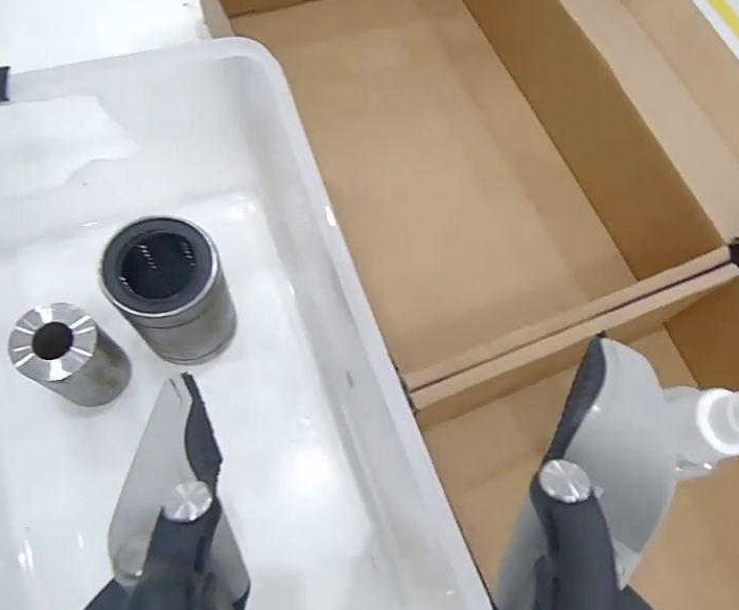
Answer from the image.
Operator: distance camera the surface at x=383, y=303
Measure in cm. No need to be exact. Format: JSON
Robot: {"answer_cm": 31}
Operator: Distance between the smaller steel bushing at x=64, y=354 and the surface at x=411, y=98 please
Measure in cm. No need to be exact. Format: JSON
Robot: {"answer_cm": 28}
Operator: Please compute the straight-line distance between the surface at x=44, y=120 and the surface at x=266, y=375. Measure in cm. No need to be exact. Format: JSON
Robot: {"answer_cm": 16}
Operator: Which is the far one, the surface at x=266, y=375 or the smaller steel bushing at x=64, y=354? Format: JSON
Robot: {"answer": "surface at x=266, y=375"}
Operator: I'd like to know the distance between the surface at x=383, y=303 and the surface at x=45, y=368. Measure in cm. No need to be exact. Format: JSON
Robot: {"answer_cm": 17}
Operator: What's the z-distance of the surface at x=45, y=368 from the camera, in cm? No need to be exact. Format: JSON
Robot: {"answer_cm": 22}
